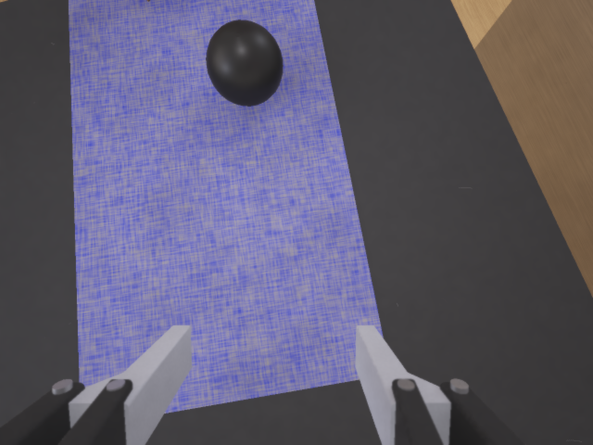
Q1. Does the ball @ (245,63) lie farther from the camera than the surface at (590,63)? Yes or no?
A1. No

Q2. Please tell me whether the surface at (514,21) or the surface at (372,222) is farther from the camera.
A2. The surface at (514,21)

Q3. Please estimate how far the ball @ (245,63) lies from the surface at (117,56).
A3. Roughly 15.5cm

Q4. What depth would a depth sensor at the camera report for the surface at (217,2)?
A4. Roughly 29.1cm

Q5. Find the distance between the surface at (102,184) and the camera.
A5. Roughly 25.9cm

Q6. Distance, the surface at (102,184) to the surface at (25,142)?
A6. Roughly 8.6cm

Q7. Say the depth of the surface at (117,56).
A7. Roughly 28.2cm

